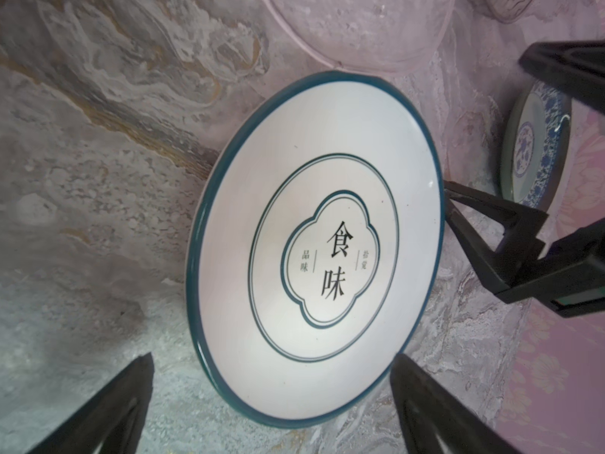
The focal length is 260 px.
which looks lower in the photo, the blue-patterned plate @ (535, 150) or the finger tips the finger tips
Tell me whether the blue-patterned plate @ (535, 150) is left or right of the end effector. right
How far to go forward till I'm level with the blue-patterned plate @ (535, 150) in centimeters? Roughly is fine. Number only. 23
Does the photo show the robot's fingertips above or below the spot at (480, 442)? above
